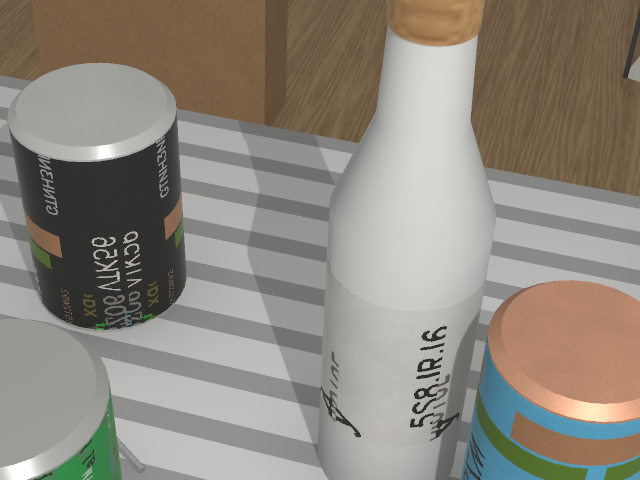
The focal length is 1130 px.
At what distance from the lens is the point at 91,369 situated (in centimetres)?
38.0

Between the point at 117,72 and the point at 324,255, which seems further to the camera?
the point at 324,255

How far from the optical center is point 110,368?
0.529 m

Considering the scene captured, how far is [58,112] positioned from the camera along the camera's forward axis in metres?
0.493

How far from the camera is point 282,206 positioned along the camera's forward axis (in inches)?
24.55

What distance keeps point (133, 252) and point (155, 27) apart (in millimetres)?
1504

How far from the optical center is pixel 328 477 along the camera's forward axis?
19.05 inches

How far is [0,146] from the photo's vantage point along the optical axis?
2.154 ft

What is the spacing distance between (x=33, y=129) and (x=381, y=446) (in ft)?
0.652

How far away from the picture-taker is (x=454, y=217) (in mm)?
381

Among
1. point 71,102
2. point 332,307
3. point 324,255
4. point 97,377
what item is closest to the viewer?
point 97,377

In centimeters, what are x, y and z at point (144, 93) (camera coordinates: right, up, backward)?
(-7.9, 6.6, -50.7)

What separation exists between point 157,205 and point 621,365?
0.227 meters

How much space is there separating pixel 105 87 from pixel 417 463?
216mm

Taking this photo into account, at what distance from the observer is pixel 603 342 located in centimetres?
38.1

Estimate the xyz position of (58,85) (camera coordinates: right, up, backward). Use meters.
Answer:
(-0.118, 0.070, -0.509)

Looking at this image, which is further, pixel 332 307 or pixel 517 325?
pixel 332 307

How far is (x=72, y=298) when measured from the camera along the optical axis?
53.0cm

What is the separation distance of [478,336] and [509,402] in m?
0.178

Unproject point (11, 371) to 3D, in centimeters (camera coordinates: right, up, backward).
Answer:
(-10.3, -4.4, -37.9)

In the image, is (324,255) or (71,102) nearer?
(71,102)

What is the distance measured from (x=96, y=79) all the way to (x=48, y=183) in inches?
2.27

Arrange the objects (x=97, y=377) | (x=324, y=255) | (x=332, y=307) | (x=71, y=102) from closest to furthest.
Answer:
(x=97, y=377) → (x=332, y=307) → (x=71, y=102) → (x=324, y=255)
